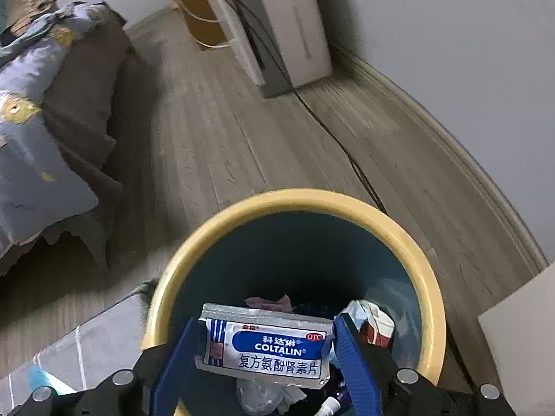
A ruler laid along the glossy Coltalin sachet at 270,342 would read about 51 millimeters.
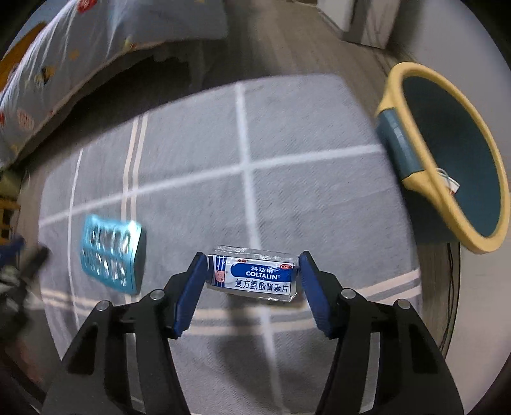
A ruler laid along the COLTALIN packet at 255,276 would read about 50 millimeters.
